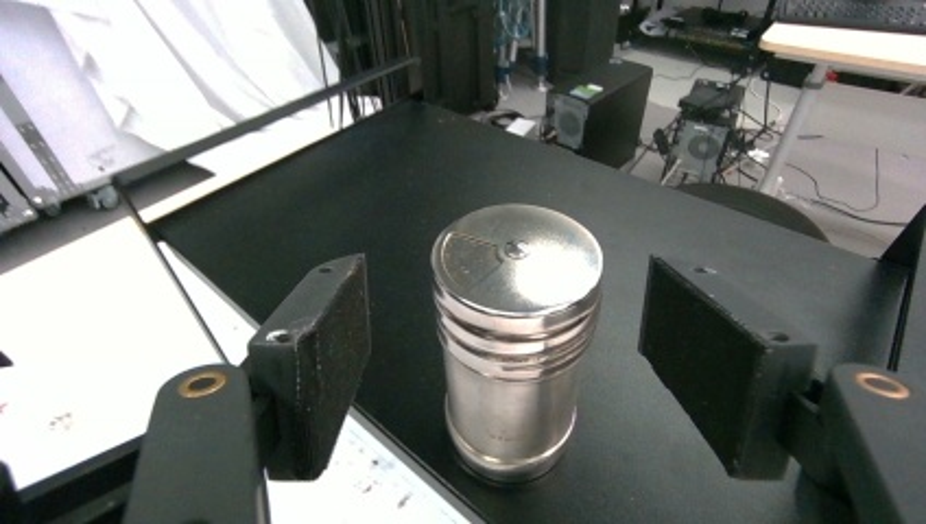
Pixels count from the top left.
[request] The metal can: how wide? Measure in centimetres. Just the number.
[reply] 3.5
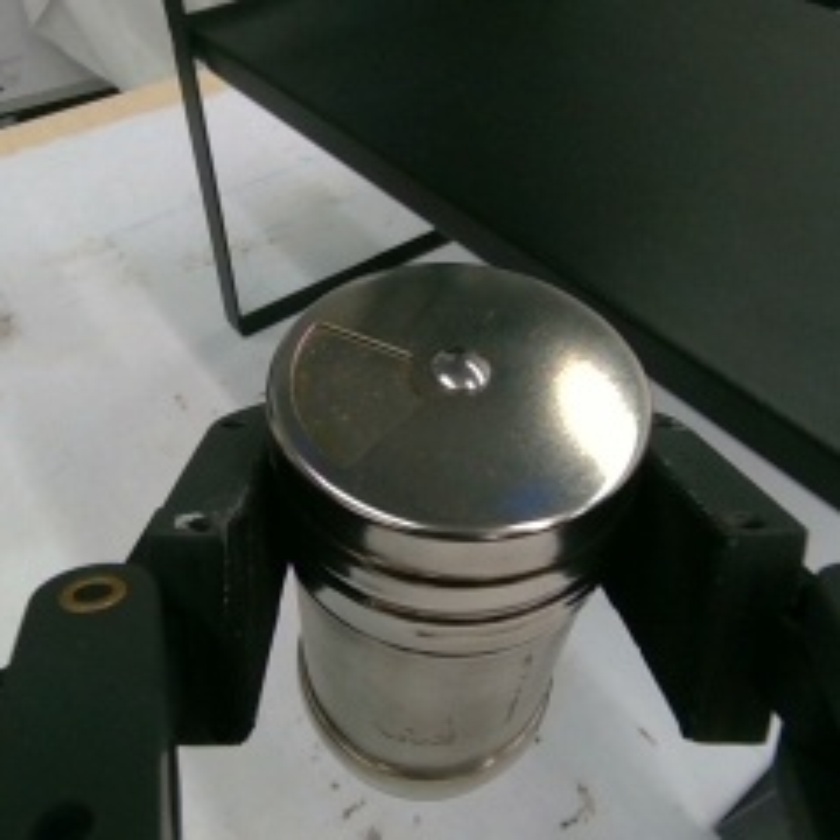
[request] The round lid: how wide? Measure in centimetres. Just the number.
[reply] 3.7
